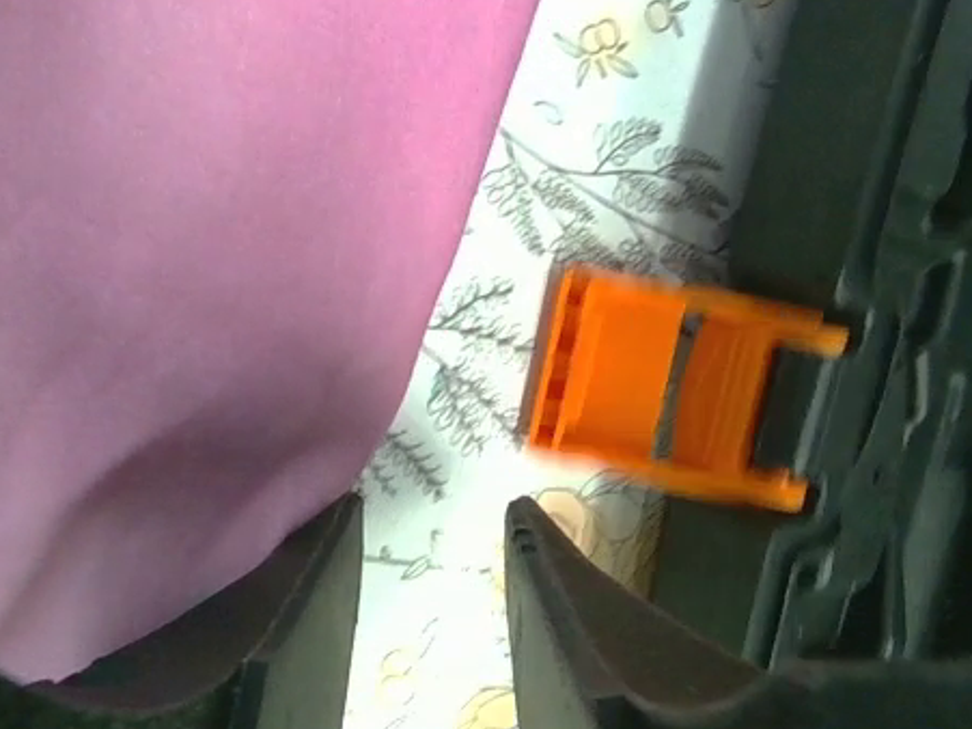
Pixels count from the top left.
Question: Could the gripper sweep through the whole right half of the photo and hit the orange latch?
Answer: yes

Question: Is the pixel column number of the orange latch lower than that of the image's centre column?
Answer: no

